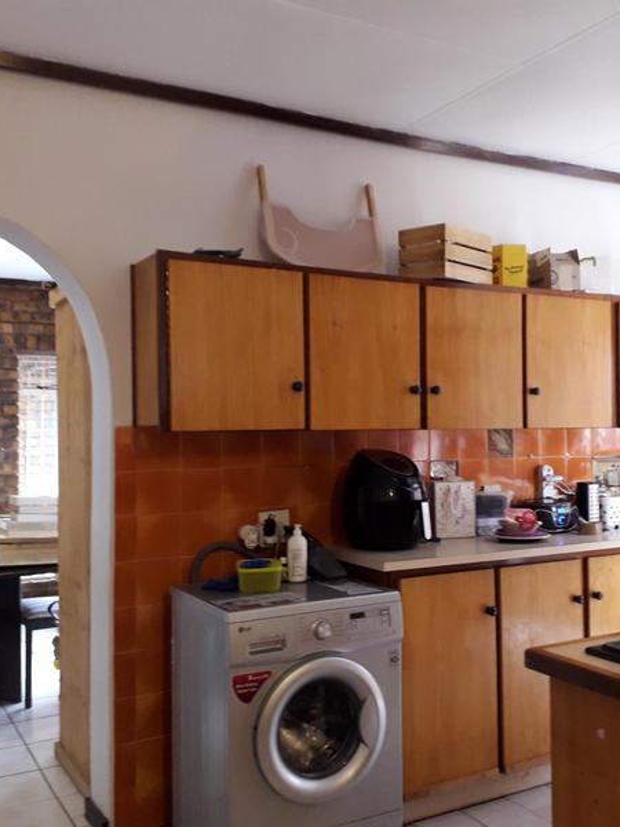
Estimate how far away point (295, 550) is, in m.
2.968
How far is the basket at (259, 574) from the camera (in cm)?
295.0
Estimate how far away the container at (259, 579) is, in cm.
295.0
